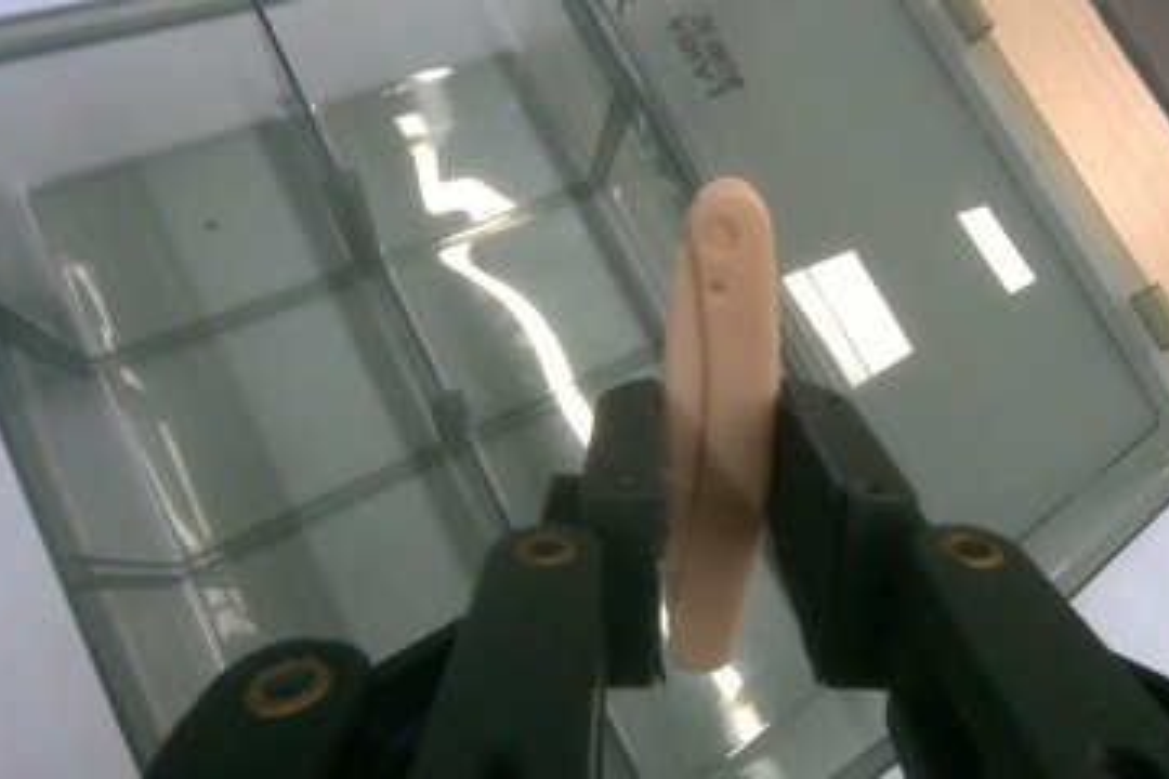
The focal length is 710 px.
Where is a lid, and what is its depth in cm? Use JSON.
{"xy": [920, 245], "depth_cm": 20.9}
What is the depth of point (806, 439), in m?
0.081
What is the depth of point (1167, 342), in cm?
21.4
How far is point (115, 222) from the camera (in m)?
0.161
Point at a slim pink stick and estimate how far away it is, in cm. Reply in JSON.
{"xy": [716, 404], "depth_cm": 8.6}
